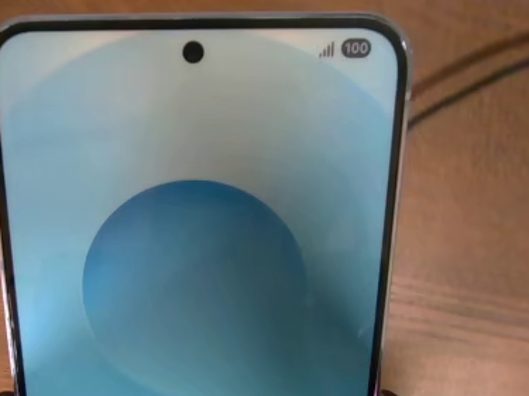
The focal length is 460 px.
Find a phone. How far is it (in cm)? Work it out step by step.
Position in the image: (196, 133)
Edge pixels: (2, 260), (388, 260)
Size in pixels = 388 - 2 = 386 px
Real size ≈ 7.0 cm
Depth = focal length * real size / size in pixels = 460 * 7.0 / 386 = 8.3 cm
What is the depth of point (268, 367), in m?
0.088
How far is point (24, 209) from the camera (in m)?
0.079
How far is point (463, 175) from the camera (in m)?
0.257
